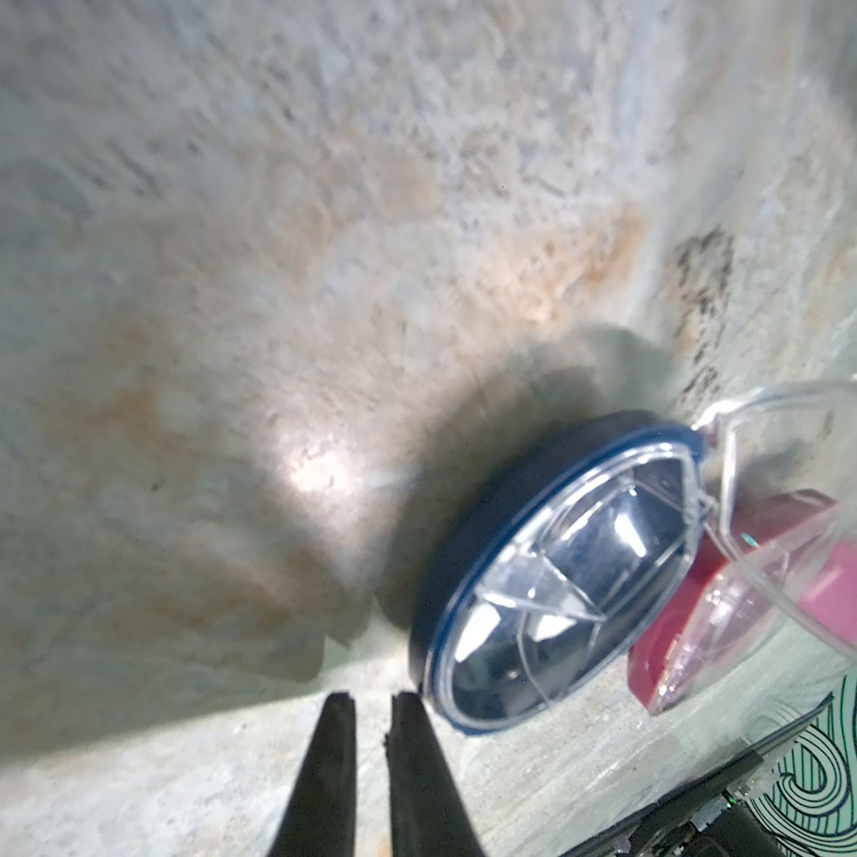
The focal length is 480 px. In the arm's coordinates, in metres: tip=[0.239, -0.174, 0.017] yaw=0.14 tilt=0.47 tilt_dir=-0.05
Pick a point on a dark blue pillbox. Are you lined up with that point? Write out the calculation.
Dark blue pillbox: at (467, 533)
Going straight down, the gripper lands at: (352, 667)
Error right in the picture ≈ 0.022 m
Error up in the picture ≈ 0.031 m
Picture right, in the arm's axes = (cos(yaw), sin(yaw)) = (cos(0.14), sin(0.14)) = (0.990, 0.140)
Picture up, in the arm's axes = (-sin(yaw), cos(yaw)) = (-0.140, 0.990)
Move = error right × picture right + error up × picture up = 0.022 × (0.990, 0.140) + 0.031 × (-0.140, 0.990) = (0.017, 0.034) m
Goal = tip + move = (0.239, -0.174) + (0.017, 0.034) = (0.256, -0.140) m
Distance to move = √(0.017² + 0.034²) = 0.038 m
Lined up (within 0.02 m)? 0.038 ≥ 0.02, so no
